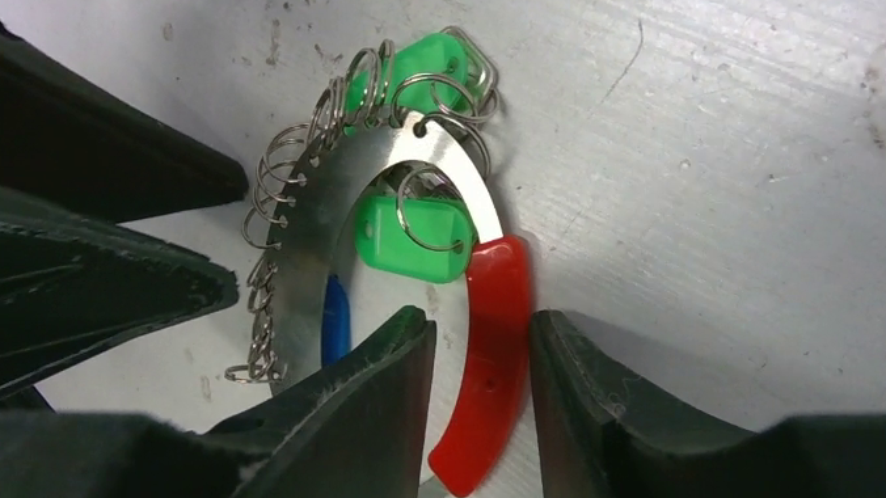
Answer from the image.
I'm aiming for the blue key at (334, 316): left or right from here?
(A) left (B) right

(A)

What's the remaining forward stroke to the blue key at (334, 316)?

2.2 cm

